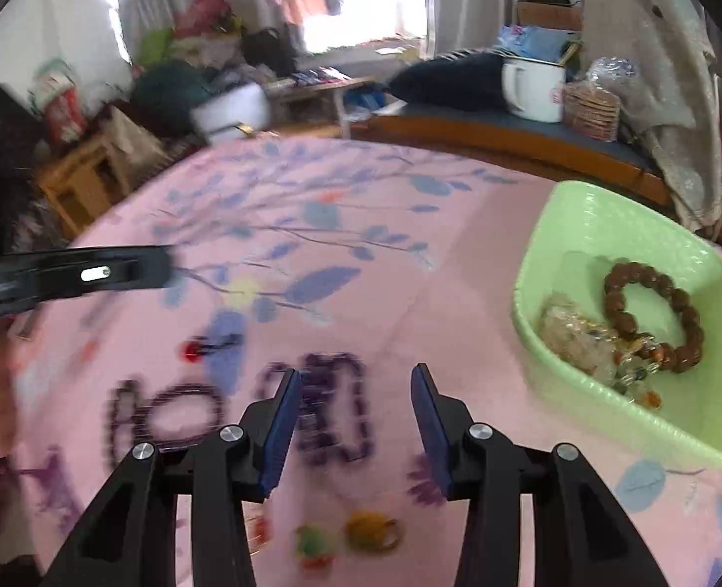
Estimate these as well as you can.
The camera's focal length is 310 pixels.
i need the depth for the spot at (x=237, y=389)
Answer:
I'd estimate 15.9 cm.
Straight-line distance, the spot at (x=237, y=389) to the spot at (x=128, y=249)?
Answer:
Somewhere around 9.7 cm.
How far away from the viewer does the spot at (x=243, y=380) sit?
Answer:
16.2 cm from the camera.
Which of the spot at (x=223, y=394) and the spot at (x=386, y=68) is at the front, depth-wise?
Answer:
The spot at (x=223, y=394), I think.
